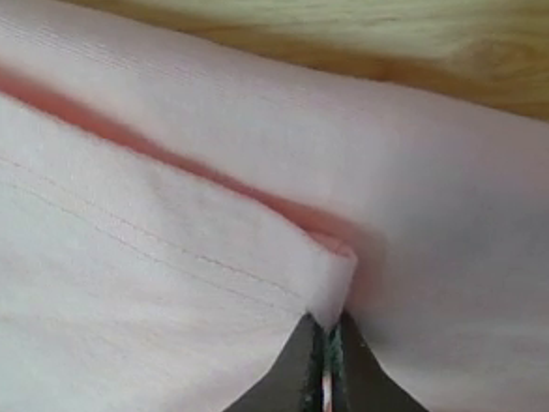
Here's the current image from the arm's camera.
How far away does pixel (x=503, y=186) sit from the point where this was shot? approx. 119 mm
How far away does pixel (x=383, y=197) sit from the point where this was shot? approx. 129 mm
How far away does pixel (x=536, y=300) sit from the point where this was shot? approx. 127 mm
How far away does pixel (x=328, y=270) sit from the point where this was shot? approx. 138 mm
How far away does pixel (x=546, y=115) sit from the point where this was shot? approx. 114 mm
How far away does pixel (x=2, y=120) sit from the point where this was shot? approx. 154 mm
